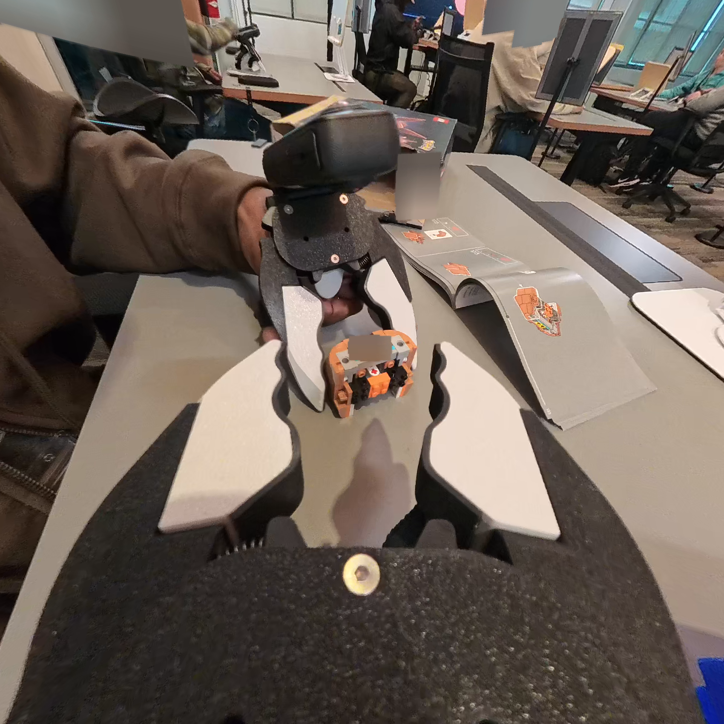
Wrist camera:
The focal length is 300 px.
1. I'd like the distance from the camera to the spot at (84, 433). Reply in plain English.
20.1 cm.
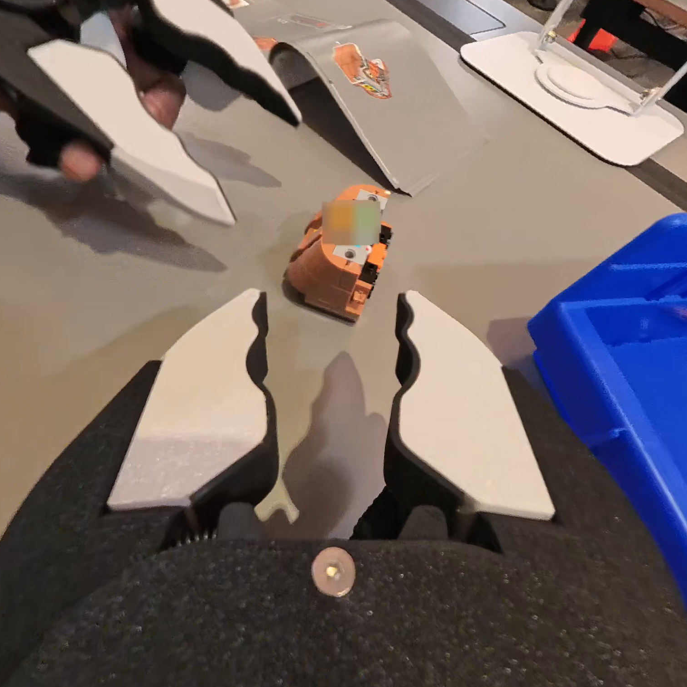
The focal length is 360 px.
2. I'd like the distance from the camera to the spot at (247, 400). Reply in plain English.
8.2 cm.
